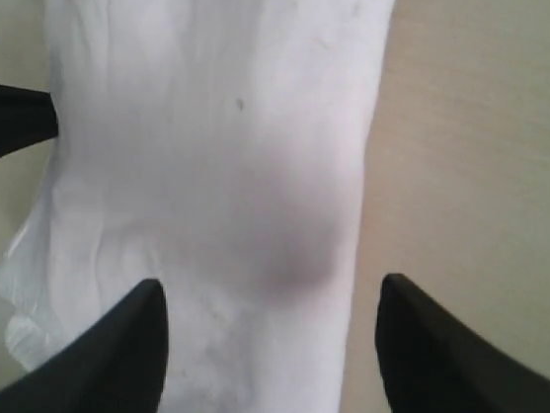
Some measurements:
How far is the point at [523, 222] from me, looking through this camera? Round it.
Roughly 14 cm.
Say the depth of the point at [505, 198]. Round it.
Somewhere near 14 cm.
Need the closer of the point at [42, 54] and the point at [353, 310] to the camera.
Pretty sure it's the point at [353, 310].
